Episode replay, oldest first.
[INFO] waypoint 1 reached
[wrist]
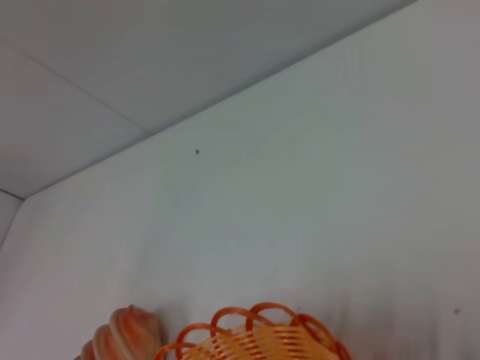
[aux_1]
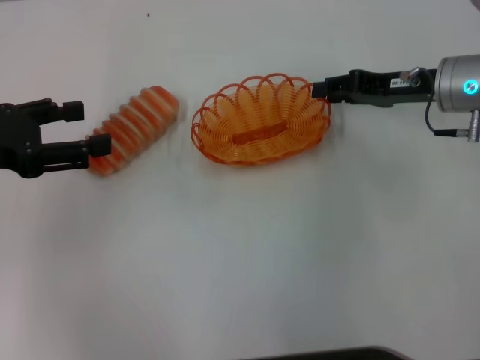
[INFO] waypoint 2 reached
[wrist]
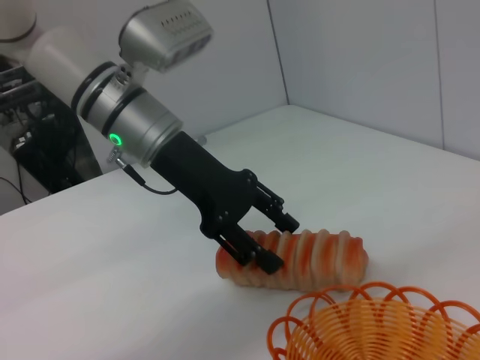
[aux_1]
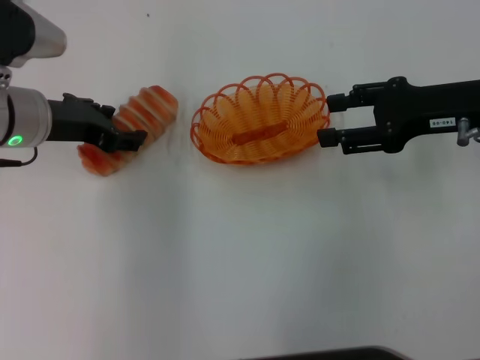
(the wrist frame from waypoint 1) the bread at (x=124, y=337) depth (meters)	0.34
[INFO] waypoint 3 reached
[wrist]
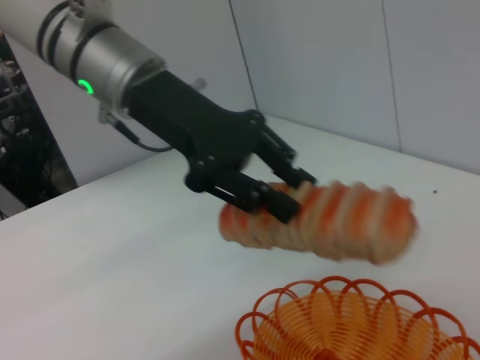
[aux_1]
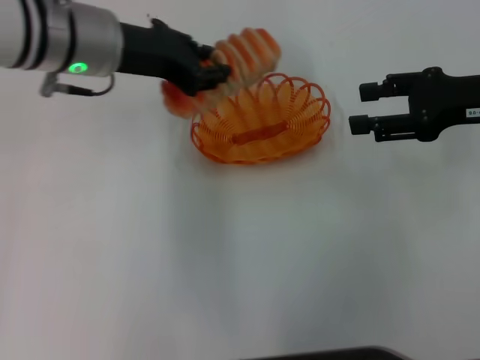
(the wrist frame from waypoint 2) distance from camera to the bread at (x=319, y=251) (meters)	0.41
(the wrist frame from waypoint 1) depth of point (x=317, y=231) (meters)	0.29
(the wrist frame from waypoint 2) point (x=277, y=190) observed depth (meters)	0.63
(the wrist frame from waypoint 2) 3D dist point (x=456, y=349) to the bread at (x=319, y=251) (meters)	0.14
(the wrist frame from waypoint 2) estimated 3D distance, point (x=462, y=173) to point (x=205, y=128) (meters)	0.53
